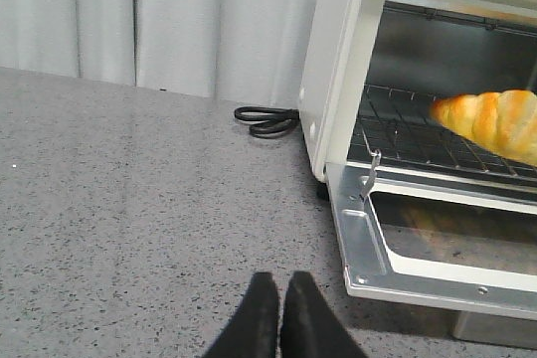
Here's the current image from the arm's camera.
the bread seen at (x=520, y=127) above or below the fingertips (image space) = above
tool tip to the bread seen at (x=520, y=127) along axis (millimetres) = 271
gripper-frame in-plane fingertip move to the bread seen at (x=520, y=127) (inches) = right 7.4, then down 1.3
